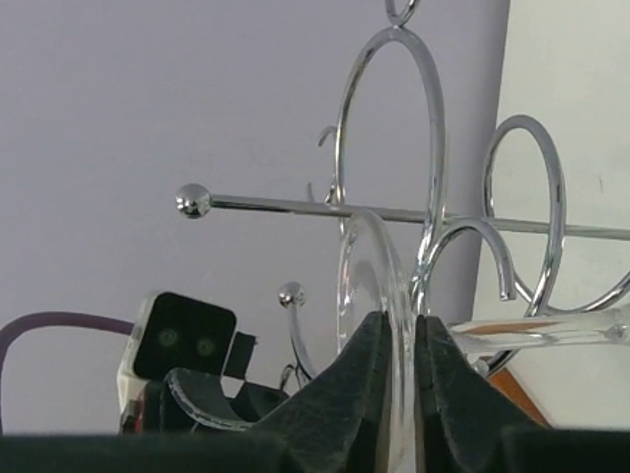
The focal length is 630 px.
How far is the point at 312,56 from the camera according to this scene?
62.0cm

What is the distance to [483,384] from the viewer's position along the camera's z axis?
0.310 ft

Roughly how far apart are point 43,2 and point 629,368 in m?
0.562

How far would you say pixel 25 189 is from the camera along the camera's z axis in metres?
0.596

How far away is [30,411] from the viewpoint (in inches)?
24.72

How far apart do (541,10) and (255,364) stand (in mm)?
451

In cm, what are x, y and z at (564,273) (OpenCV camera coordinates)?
(21.3, 3.1, 50.8)

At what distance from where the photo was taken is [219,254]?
0.636m

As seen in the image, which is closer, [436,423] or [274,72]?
[436,423]

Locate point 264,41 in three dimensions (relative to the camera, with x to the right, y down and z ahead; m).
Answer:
(-0.045, -0.185, 0.611)

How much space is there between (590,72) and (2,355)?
0.573 metres

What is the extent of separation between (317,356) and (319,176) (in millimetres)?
190

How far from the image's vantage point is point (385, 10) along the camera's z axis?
624mm

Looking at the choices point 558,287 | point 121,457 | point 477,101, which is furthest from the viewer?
point 477,101

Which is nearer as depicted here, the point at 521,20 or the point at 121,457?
the point at 121,457

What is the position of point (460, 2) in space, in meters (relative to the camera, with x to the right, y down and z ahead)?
(0.152, -0.244, 0.637)

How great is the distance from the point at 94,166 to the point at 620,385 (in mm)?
486

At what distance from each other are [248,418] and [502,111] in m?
0.485

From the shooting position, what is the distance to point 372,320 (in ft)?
0.433

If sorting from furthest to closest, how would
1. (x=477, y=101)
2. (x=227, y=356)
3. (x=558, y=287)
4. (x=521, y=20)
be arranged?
(x=477, y=101), (x=521, y=20), (x=558, y=287), (x=227, y=356)

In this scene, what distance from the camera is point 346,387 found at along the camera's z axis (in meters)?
0.095

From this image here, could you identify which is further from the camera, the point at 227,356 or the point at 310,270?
the point at 310,270

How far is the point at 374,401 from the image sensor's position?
3.81 inches
